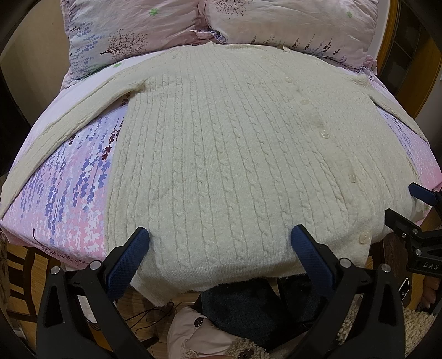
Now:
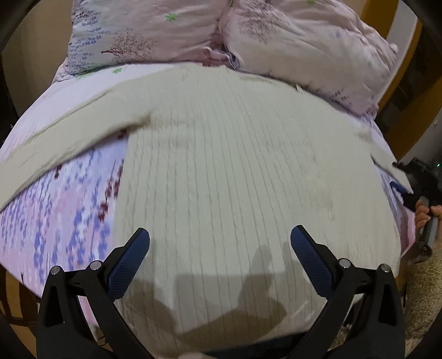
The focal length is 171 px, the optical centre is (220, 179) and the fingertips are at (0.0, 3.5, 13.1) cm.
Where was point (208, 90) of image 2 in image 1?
[195, 59]
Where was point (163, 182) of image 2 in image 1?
[154, 119]
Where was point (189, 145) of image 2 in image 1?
[177, 94]
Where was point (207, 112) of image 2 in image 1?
[193, 73]
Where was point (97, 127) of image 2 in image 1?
[103, 101]
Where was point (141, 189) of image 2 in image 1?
[136, 127]
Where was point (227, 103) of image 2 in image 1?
[212, 65]
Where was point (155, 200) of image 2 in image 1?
[147, 132]
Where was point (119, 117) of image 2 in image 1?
[119, 89]
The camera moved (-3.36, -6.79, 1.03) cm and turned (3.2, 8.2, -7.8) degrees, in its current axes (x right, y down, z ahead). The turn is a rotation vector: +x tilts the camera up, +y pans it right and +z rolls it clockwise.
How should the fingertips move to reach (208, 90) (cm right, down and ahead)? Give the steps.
In image 1: (195, 59)
Lens distortion: too large to triangulate
Depth ≈ 25.2 cm
Right of the camera ≈ -2.0 cm
Down from the camera ≈ -14.7 cm
Offset = (right, down, depth) - fingertips = (-2.0, -14.7, 25.2) - (0.0, 3.5, 13.1) = (-2.0, -18.2, 12.1) cm
Would the fingertips close on that exact spot? no
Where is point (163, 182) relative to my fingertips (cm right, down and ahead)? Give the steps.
In image 1: (154, 119)
Lens distortion: too large to triangulate
Depth ≈ 14.7 cm
Right of the camera ≈ -5.1 cm
Down from the camera ≈ 0.2 cm
Offset = (right, down, depth) - fingertips = (-5.1, 0.2, 14.7) - (0.0, 3.5, 13.1) = (-5.1, -3.3, 1.6) cm
Would the fingertips close on that exact spot? no
